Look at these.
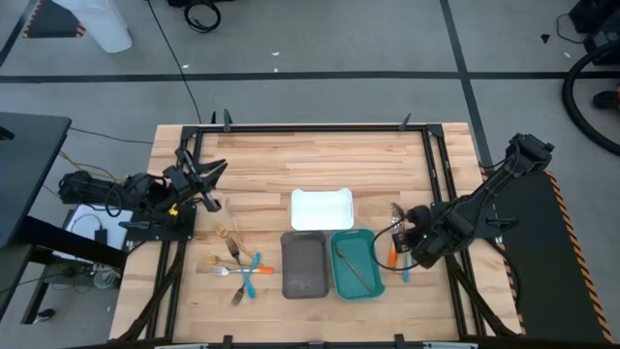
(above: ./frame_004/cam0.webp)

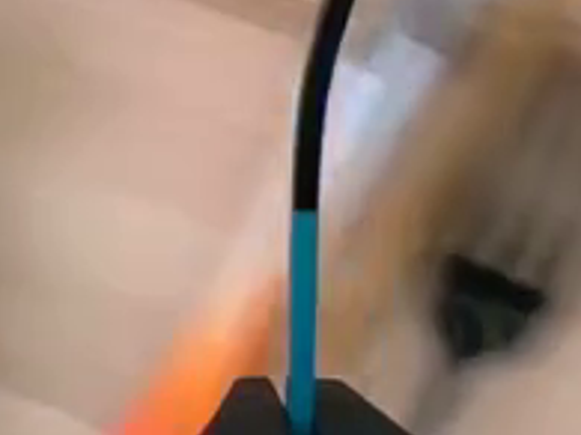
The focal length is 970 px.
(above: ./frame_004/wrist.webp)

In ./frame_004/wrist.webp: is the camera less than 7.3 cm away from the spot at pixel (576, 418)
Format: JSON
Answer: {"answer": false}
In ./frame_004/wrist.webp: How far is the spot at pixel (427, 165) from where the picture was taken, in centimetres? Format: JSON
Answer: {"answer_cm": 17.4}
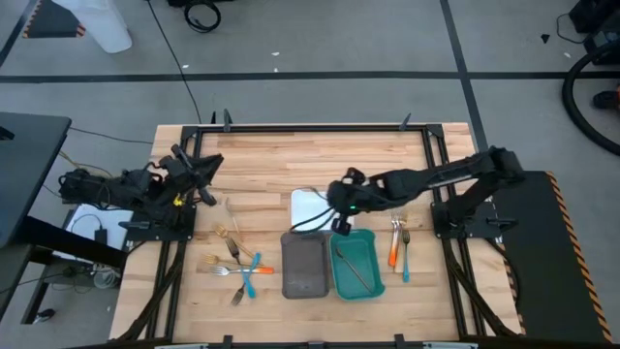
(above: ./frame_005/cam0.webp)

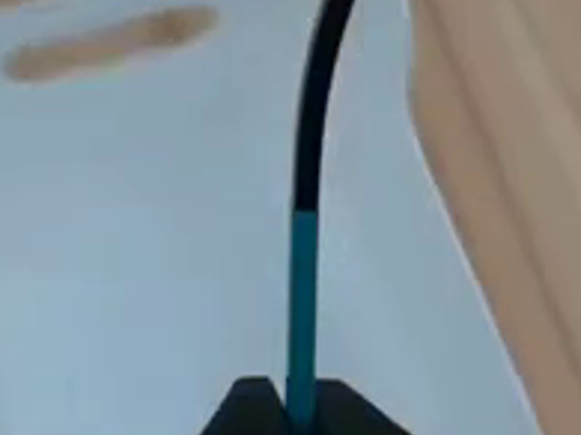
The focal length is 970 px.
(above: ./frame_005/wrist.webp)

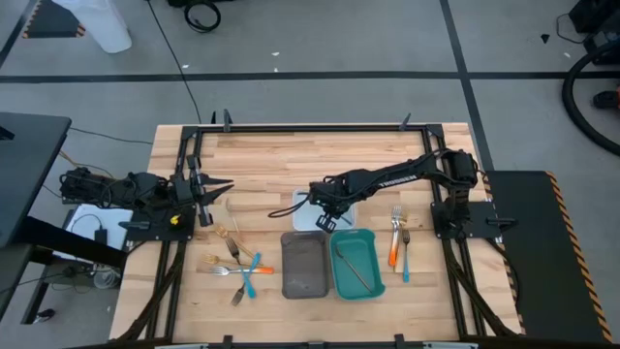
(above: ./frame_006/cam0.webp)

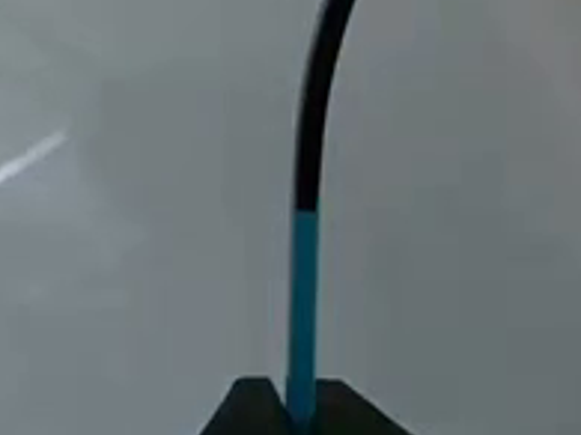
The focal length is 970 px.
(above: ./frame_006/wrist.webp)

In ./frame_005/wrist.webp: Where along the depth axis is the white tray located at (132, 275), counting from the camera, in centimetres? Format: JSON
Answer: {"answer_cm": 28.5}
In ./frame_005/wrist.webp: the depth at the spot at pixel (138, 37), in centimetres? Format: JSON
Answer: {"answer_cm": 26.3}
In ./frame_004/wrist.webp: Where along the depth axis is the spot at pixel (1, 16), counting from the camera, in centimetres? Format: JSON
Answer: {"answer_cm": 18.6}
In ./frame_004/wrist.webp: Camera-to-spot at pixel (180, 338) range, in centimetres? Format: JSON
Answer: {"answer_cm": 18.5}
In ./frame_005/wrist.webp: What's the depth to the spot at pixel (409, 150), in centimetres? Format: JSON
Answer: {"answer_cm": 30.3}
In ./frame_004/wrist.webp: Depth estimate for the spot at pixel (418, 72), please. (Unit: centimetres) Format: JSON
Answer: {"answer_cm": 17.3}
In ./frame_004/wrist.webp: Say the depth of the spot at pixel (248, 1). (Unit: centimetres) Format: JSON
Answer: {"answer_cm": 17.7}
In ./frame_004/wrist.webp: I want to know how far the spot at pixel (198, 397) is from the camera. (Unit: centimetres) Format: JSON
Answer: {"answer_cm": 18.5}
